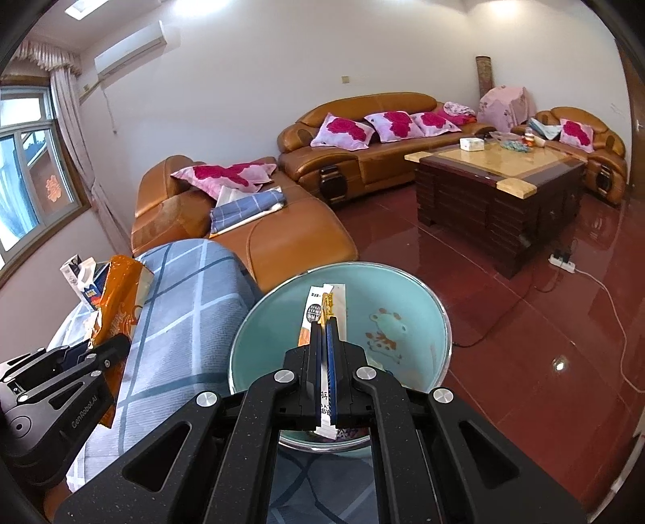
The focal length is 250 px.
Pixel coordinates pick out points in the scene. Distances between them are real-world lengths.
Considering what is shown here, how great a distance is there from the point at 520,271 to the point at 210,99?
2.85 m

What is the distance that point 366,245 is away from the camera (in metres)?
1.45

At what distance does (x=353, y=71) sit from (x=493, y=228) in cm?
243.9

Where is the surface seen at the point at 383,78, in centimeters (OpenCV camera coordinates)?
(78.2, -224.2, 232.0)

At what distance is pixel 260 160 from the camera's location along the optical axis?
224.2cm

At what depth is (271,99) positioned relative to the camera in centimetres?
212.9

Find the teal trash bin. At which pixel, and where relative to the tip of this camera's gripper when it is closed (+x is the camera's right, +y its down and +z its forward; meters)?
(403,294), offset (0.098, -0.002, 0.151)

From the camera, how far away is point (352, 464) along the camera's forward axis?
10.97 inches

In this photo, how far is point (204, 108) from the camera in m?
1.95

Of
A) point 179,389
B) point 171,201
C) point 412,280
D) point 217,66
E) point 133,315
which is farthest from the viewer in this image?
point 217,66

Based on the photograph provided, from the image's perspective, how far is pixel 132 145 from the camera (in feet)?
5.95

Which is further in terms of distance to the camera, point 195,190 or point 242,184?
point 242,184

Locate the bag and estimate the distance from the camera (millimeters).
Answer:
(116,302), 144 millimeters

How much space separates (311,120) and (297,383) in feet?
8.17

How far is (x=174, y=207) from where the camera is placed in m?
1.09

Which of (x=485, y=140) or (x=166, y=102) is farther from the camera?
(x=166, y=102)

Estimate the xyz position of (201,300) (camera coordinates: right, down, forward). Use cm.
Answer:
(-15.2, 4.7, 29.6)

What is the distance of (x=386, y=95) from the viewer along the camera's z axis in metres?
2.21

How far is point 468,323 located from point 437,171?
769 mm
